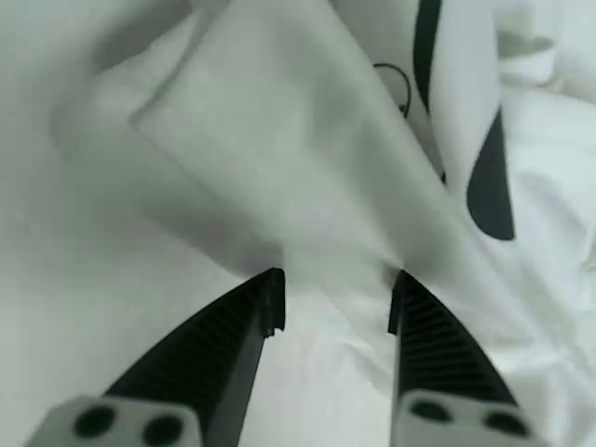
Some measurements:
Checking: how far is the spot at pixel (276,44) from my camera right now? -> About 12.7 centimeters
So how far away from us is the spot at pixel (361,164) in this picture? -> About 13.6 centimeters
Give me the range from the camera to the white shirt seen at (279,158). -> About 13.5 centimeters
Distance of the spot at pixel (74,323) from the lens? -> About 15.5 centimeters
am i right that the spot at pixel (204,317) is further from camera than the spot at pixel (32,254) -> No
Estimate how far from the lens the spot at pixel (183,120) is. -> About 13.4 centimeters
does the camera sit more than 30 centimeters from the spot at pixel (190,300) -> No
